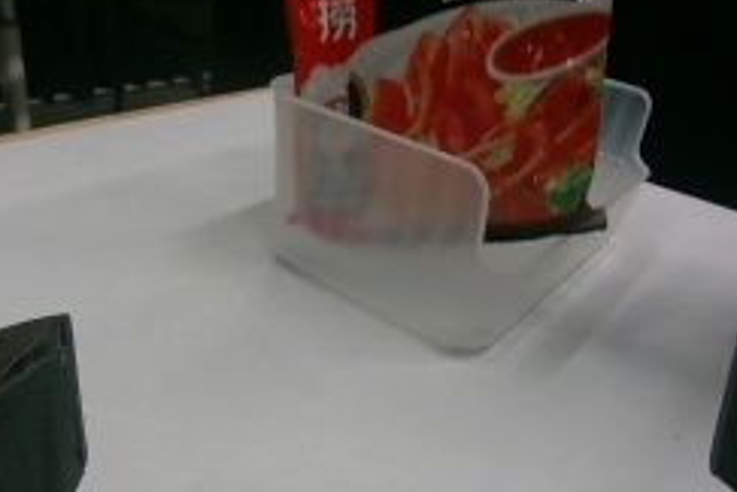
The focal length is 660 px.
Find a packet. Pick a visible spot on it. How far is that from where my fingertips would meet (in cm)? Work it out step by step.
Where the fingertips would meet: at (392, 366), depth ≈ 11.4 cm
Packet: at (450, 47), depth ≈ 29.0 cm
Forward = object depth - fingertip depth = 29.0 - 11.4 = 17.6 cm
Right of the fingertips ≈ 4.0 cm
Down from the fingertips ≈ -12.9 cm
Straight-line distance = √(forward² + right² + down²) = √(17.6² + 4.0² + (-12.9)²) = 22.2 cm
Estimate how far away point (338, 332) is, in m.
0.310
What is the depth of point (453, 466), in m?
0.249
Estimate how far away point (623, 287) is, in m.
0.390
